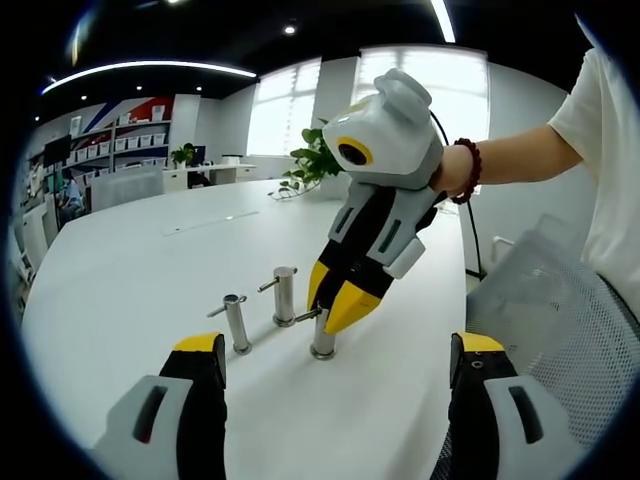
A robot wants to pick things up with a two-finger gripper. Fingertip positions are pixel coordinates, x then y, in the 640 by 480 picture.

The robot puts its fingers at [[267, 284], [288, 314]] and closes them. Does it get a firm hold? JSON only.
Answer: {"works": true}

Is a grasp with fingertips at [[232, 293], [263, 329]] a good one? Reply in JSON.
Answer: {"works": false, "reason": "slips"}

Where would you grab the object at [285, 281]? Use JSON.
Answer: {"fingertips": [[266, 292], [295, 305]]}

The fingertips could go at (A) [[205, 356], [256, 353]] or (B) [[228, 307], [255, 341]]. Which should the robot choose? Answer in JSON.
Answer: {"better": "B", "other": "misses"}

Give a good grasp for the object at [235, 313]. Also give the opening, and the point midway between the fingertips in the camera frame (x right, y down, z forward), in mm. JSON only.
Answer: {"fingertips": [[206, 330], [251, 326]], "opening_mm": 42, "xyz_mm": [-91, 73, 157]}

